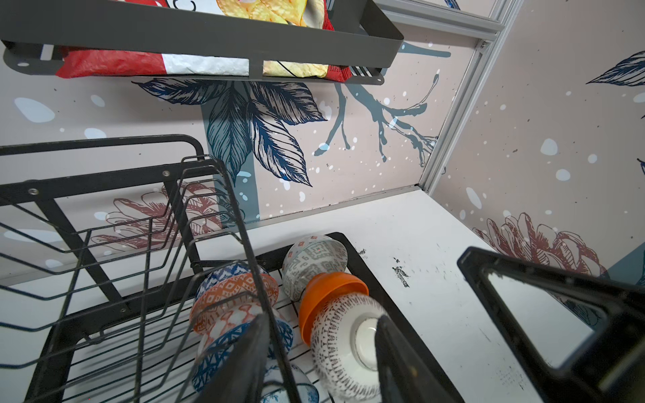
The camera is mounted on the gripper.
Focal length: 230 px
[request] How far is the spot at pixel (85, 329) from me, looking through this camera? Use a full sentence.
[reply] The image puts the spot at pixel (85, 329) at a depth of 30.0 cm.
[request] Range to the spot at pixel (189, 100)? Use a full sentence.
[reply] The distance from the camera to the spot at pixel (189, 100) is 37.9 cm.
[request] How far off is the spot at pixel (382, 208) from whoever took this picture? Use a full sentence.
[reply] From the lens, the spot at pixel (382, 208) is about 64.0 cm away.
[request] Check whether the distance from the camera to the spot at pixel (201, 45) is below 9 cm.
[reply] No
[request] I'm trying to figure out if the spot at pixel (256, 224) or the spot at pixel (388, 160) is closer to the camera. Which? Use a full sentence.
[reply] Checking the spot at pixel (256, 224) against the spot at pixel (388, 160), the one with less depth is the spot at pixel (256, 224).
